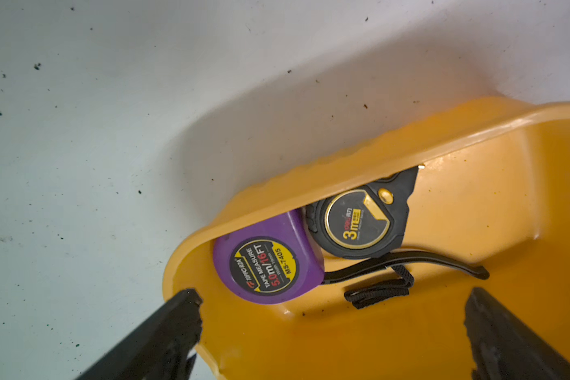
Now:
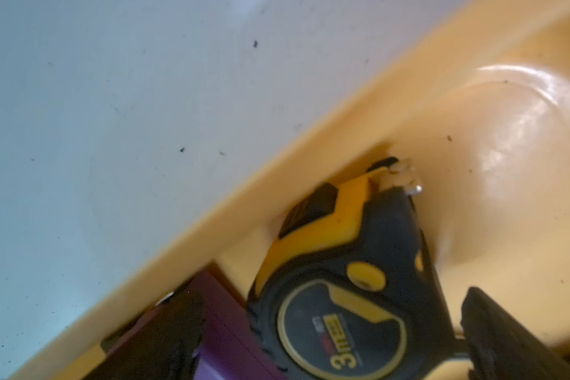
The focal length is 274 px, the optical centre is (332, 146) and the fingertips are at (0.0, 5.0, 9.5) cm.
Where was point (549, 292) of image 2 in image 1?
[480, 231]
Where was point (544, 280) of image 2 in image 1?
[479, 223]
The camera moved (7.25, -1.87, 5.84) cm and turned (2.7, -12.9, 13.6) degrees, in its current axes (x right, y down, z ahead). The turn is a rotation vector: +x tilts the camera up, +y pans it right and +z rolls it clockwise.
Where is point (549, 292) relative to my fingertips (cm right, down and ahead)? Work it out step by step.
Same point in image 1: (480, 231)
Lens distortion: small
With the camera's turn undone = (480, 231) rotated by (-2.7, 12.9, -13.6) degrees = (597, 209)
Parallax in y = 209 − 292 = -83 px
Pixels from centre = 209 − 146 = 63 px
Depth = (focal length × move down − pixels from centre × move ahead) / parallax = (274 × (-1.87) − 63 × 5.84) / (-83) = (-512.38 − 367.92) / (-83) = -880.3 / (-83) = 10.6 cm
Right of the camera ≈ 8.4 cm
Down from the camera ≈ 5.3 cm
From the fingertips = (right, down, depth) − fingertips = (8.4, 5.3, 10.6) − (0.0, 5.0, 9.5) = (8.4, 0.3, 1.1) cm
Is that point where the fingertips would close? no
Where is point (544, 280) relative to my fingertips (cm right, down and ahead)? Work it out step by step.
Same point in image 1: (479, 223)
Lens distortion: small
With the camera's turn undone = (479, 223) rotated by (-2.7, 12.9, -13.6) degrees = (593, 200)
Parallax in y = 200 − 280 = -80 px
Pixels from centre = 200 − 146 = 54 px
Depth = (focal length × move down − pixels from centre × move ahead) / parallax = (274 × (-1.87) − 54 × 5.84) / (-80) = (-512.38 − 315.36) / (-80) = -827.74 / (-80) = 10.3 cm
Right of the camera ≈ 8.0 cm
Down from the camera ≈ 4.7 cm
From the fingertips = (right, down, depth) − fingertips = (8.0, 4.7, 10.3) − (0.0, 5.0, 9.5) = (8.0, -0.3, 0.8) cm
Is that point where the fingertips would close? no
